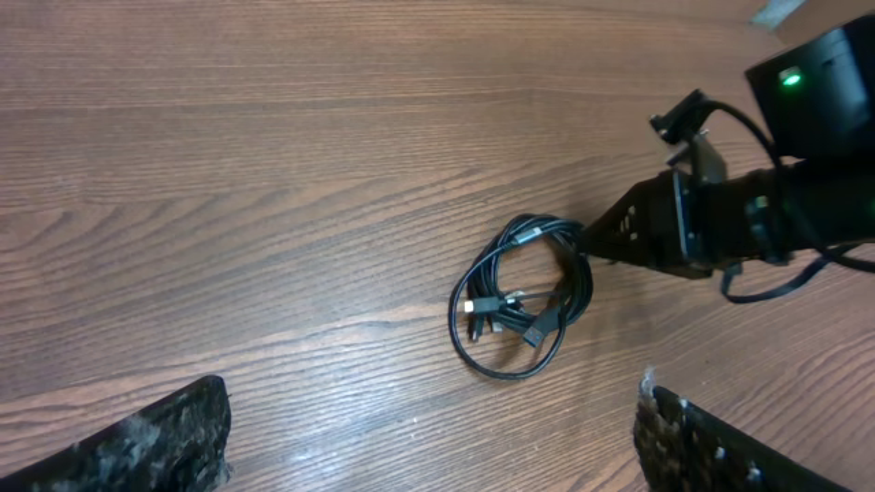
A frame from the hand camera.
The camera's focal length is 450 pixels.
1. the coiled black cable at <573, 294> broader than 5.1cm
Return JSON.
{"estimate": true}
